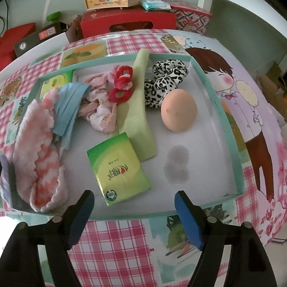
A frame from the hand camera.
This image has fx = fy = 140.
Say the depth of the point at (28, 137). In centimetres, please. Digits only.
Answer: 10.7
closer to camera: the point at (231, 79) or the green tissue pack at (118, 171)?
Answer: green tissue pack at (118, 171)
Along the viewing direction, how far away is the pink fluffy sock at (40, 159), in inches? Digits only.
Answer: 4.6
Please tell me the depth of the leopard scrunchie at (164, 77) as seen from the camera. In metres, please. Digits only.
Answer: 0.150
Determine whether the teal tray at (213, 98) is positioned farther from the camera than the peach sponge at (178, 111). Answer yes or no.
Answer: Yes
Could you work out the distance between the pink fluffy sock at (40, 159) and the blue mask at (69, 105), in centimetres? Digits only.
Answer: 7.1
